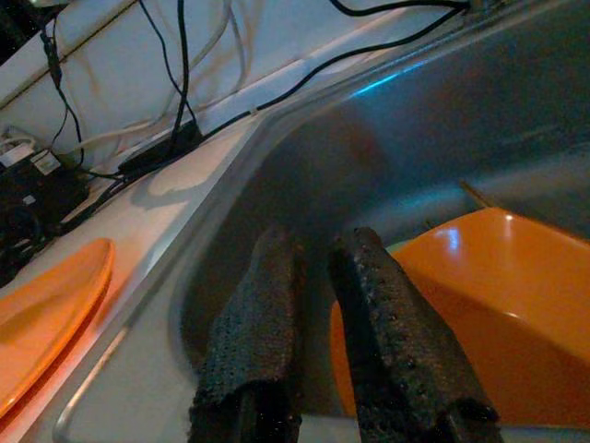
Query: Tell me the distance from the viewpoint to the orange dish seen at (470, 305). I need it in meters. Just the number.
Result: 0.297
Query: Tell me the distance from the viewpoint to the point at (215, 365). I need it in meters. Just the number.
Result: 0.060
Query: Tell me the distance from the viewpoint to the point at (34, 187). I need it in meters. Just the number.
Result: 0.603
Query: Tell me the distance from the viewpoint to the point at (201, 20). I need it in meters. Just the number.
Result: 0.462
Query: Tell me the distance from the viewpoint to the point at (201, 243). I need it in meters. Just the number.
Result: 0.268
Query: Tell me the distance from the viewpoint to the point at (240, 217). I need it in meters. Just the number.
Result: 0.307
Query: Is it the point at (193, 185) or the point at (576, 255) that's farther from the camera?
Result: point at (193, 185)
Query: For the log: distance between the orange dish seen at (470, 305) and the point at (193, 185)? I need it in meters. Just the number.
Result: 0.294
